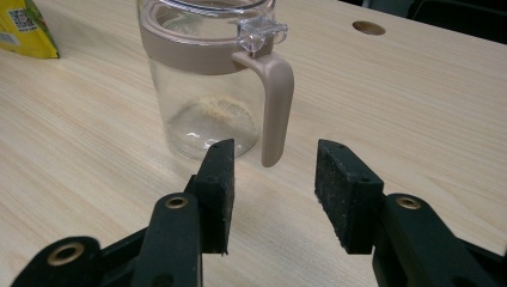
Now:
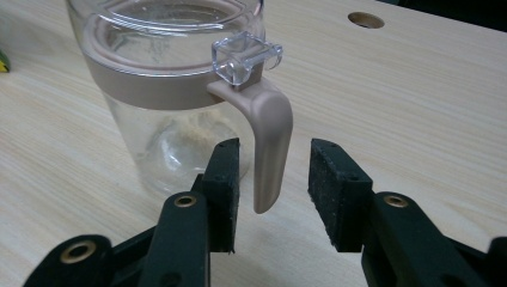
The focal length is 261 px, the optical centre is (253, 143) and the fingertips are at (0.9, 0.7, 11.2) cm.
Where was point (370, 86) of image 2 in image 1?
[367, 82]
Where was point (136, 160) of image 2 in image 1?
[166, 127]
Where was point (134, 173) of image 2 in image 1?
[162, 139]
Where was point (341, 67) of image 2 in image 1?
[342, 66]
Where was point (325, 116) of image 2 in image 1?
[325, 104]
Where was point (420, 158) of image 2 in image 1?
[408, 141]
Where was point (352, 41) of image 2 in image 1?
[353, 44]
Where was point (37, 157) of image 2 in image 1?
[84, 123]
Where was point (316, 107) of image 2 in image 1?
[317, 96]
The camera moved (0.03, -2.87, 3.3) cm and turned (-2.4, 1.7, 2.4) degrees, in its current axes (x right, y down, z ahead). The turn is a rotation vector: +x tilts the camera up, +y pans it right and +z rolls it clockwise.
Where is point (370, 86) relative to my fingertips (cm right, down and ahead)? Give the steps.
Same point in image 1: (367, 82)
Lens distortion: small
With the camera's turn undone = (367, 82) rotated by (2.4, -1.7, -2.4) degrees = (356, 67)
Parallax in y = 67 − 86 = -19 px
Pixels from centre = 67 − 143 = -76 px
Depth = (focal length × move down − pixels from centre × move ahead) / parallax = (261 × (-2.87) − (-76) × 3.3) / (-19) = (-749.07 − (-250.8)) / (-19) = -498.27 / (-19) = 26.2 cm
Right of the camera = (x − centre x) × depth / focal length = (370 − 253) × 26.2 / 261 = 11.7 cm
Down from the camera = (y − centre y) × depth / focal length = (86 − 143) × 26.2 / 261 = -5.7 cm
From the fingertips = (right, down, depth) − fingertips = (11.7, -5.7, 26.2) − (0.9, 0.7, 11.2) = (10.8, -6.4, 15.0) cm
Would closing now pinch that exact spot? no
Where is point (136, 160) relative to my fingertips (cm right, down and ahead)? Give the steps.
Same point in image 1: (166, 127)
Lens distortion: small
With the camera's turn undone = (166, 127) rotated by (2.4, -1.7, -2.4) degrees = (156, 120)
Parallax in y = 120 − 160 = -40 px
Pixels from centre = 120 − 143 = -23 px
Depth = (focal length × move down − pixels from centre × move ahead) / parallax = (261 × (-2.87) − (-23) × 3.3) / (-40) = (-749.07 − (-75.9)) / (-40) = -673.17 / (-40) = 16.8 cm
Right of the camera = (x − centre x) × depth / focal length = (136 − 253) × 16.8 / 261 = -7.5 cm
Down from the camera = (y − centre y) × depth / focal length = (160 − 143) × 16.8 / 261 = 1.1 cm
From the fingertips = (right, down, depth) − fingertips = (-7.5, 1.1, 16.8) − (0.9, 0.7, 11.2) = (-8.4, 0.4, 5.6) cm
Would closing now pinch that exact spot? no
